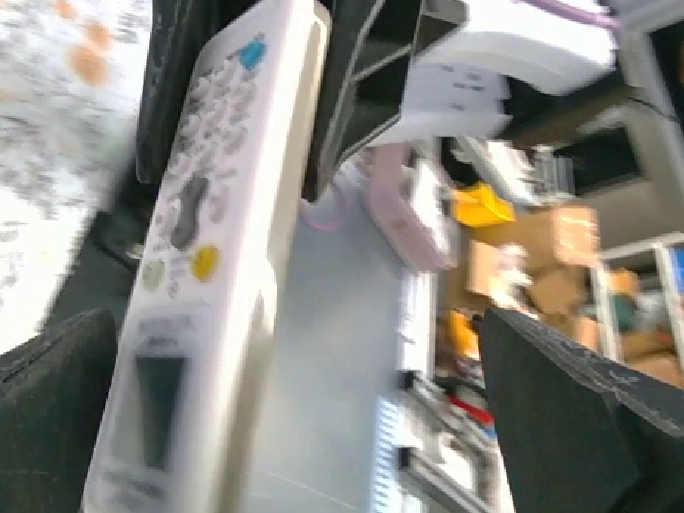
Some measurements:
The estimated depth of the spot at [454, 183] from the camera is 56.8 inches.
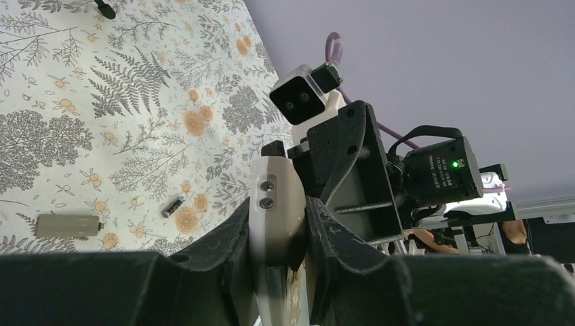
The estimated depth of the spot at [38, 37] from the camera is 13.6 inches.
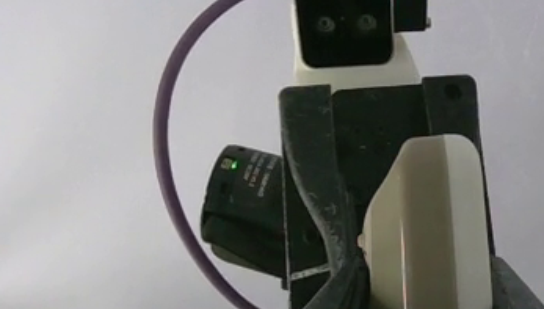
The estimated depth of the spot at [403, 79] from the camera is 11.8 inches.
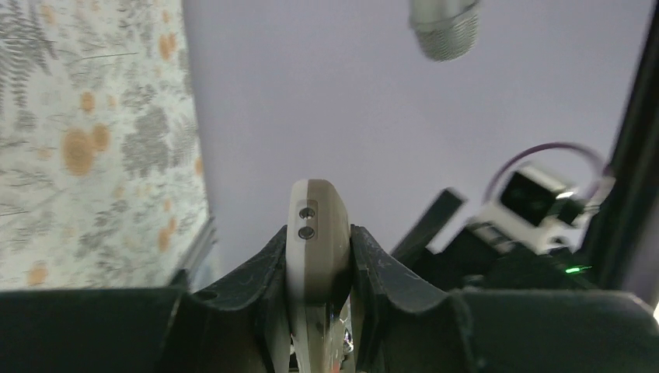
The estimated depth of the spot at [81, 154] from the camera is 12.9 inches.
